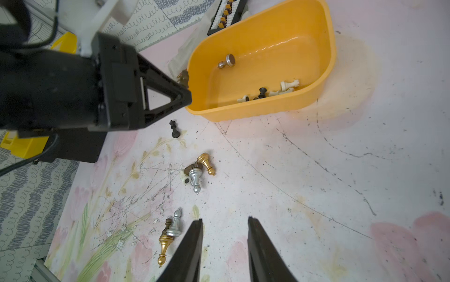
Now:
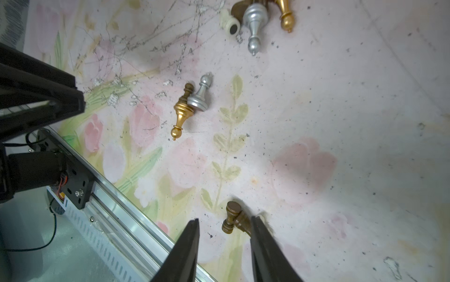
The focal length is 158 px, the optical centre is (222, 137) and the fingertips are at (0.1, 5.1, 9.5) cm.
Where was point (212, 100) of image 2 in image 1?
[183, 226]
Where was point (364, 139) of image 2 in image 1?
[268, 227]
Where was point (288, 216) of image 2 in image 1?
out of view
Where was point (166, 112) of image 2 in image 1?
[156, 243]
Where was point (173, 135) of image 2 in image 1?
[159, 263]
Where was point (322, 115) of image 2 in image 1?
[243, 217]
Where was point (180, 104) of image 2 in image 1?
[162, 236]
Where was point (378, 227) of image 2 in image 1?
out of view
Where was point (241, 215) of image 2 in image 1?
out of view
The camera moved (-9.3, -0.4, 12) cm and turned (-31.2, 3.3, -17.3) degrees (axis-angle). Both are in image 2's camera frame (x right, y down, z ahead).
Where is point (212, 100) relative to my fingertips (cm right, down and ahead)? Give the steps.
Same point in image 1: (183, 226)
Lens distortion: small
With the camera's turn undone = (183, 226) rotated by (31.2, -3.3, 17.3) degrees = (168, 119)
Shift in x = 168 − 212 = -44 px
Pixels from centre = 168 − 222 = -54 px
Depth = (focal length × move right − pixels from centre × move ahead) ÷ shift = (158 × (-9.3) − (-54) × 12) ÷ (-44) = (-1469.4 − (-648)) ÷ (-44) = -821.4 ÷ (-44) = 18.7 cm
Right of the camera ≈ -1.2 cm
Down from the camera ≈ -4.1 cm
From the fingertips = (right, down, depth) − fingertips = (-1.2, -4.1, 18.7) − (0.1, 5.1, 9.5) = (-1.3, -9.2, 9.2) cm
If I closed now, would that point be between the fingertips? no
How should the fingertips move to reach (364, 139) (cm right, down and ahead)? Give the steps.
Same point in image 1: (268, 227)
Lens distortion: small
With the camera's turn undone = (268, 227) rotated by (31.2, -3.3, 17.3) degrees = (240, 140)
Shift in x = 240 − 364 = -124 px
Pixels from centre = 240 − 222 = 18 px
Depth = (focal length × move right − pixels from centre × move ahead) ÷ shift = (158 × (-9.3) − 18 × 12) ÷ (-124) = (-1469.4 − 216) ÷ (-124) = -1685.4 ÷ (-124) = 13.6 cm
Right of the camera = (x − centre x) × depth ÷ focal length = (364 − 222) × 13.6 ÷ 158 = 12.2 cm
Down from the camera = (y − centre y) × depth ÷ focal length = (139 − 137) × 13.6 ÷ 158 = 0.2 cm
From the fingertips = (right, down, depth) − fingertips = (12.2, 0.2, 13.6) − (0.1, 5.1, 9.5) = (12.1, -4.9, 4.1) cm
If I closed now, would that point be between the fingertips? no
